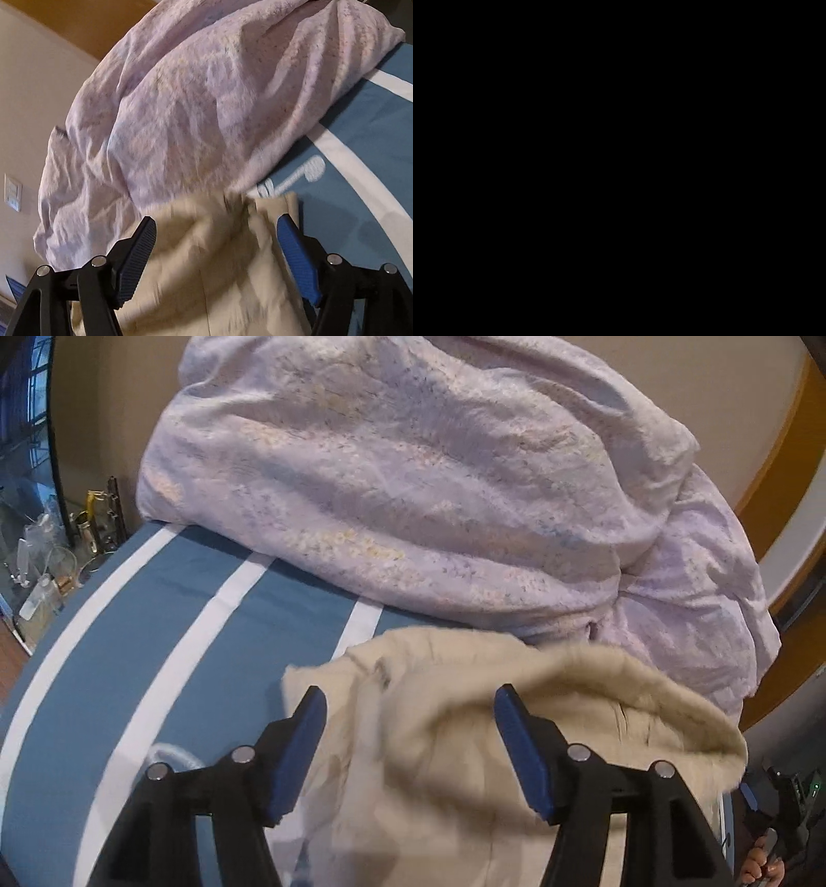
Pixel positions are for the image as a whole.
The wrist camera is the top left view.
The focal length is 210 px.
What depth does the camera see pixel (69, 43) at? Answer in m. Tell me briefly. Pixel (69, 43) appears at a camera distance of 0.315 metres.
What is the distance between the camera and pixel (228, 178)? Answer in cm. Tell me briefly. The range from the camera to pixel (228, 178) is 30.8 centimetres.
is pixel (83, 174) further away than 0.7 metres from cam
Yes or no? no
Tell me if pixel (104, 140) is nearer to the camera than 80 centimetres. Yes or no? yes
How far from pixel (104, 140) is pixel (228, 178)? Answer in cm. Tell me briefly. A straight line from pixel (228, 178) to pixel (104, 140) would be 21.4 centimetres long.
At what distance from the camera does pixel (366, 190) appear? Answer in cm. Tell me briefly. In camera coordinates, pixel (366, 190) has a depth of 16.2 centimetres.
